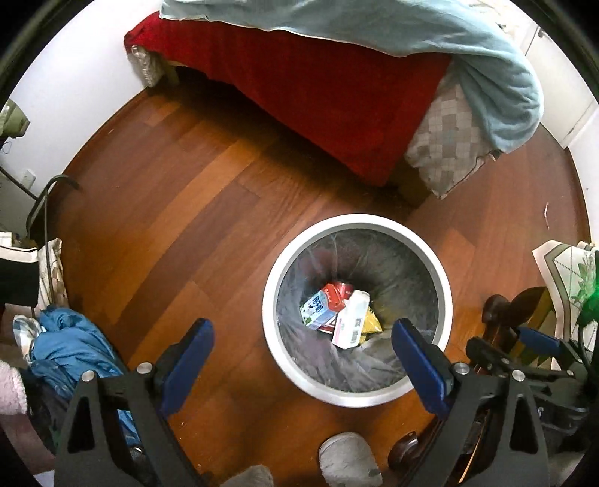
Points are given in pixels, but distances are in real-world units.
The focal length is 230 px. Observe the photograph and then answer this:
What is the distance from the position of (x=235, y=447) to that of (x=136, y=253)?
24.17 inches

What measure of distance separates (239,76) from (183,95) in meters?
0.566

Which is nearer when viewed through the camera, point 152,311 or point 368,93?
point 368,93

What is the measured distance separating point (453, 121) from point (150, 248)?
2.590ft

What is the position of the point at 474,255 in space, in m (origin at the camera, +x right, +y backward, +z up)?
(0.525, -0.554, -0.002)

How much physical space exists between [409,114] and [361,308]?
384 millimetres

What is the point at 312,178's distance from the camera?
0.630m

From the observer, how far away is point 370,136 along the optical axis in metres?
0.426

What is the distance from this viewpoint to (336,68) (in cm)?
33.3

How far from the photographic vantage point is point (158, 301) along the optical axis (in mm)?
525

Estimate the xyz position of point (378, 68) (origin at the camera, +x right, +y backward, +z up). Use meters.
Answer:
(0.133, -0.285, 0.323)

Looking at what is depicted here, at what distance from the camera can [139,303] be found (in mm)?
522

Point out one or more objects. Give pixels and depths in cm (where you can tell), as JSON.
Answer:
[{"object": "light blue blanket", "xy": [431, 41]}, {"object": "yellow wrapper", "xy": [373, 322], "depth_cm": 43.2}, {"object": "red cover", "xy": [318, 86], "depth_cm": 39.8}, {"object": "blue-and-red milk carton", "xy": [322, 305], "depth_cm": 42.5}, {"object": "wooden floor", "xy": [180, 210], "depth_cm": 61.0}, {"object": "white box", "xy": [350, 322], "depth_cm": 42.0}]

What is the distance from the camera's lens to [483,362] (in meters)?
0.102

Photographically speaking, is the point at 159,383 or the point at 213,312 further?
the point at 213,312

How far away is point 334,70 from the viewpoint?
0.339 m

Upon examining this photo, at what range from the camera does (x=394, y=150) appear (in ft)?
1.358

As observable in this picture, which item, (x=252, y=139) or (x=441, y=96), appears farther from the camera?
(x=252, y=139)
